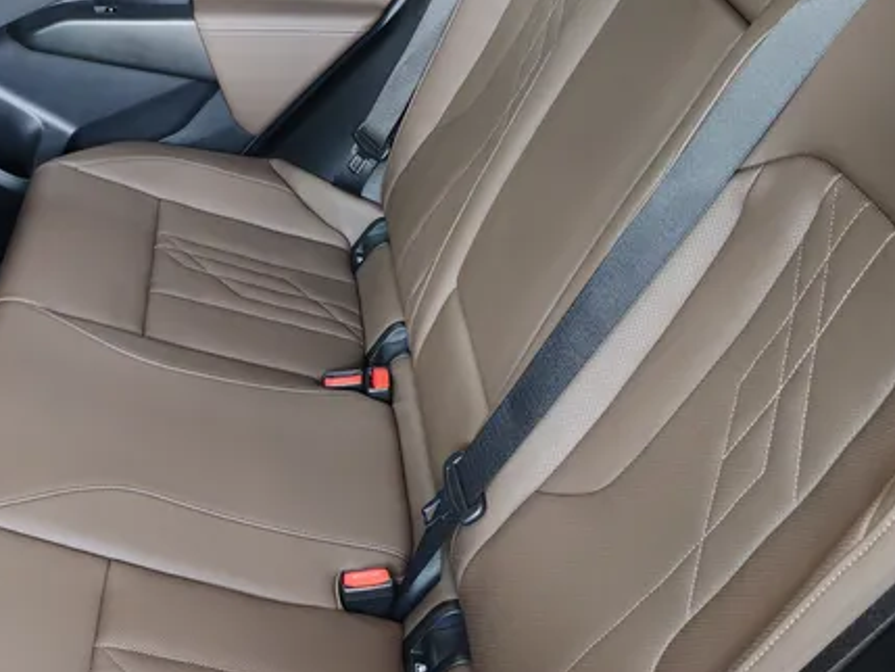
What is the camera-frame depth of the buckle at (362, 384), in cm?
145.8
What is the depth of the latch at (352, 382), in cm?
145.8
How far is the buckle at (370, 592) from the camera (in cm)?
116.3
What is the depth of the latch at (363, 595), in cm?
116.3
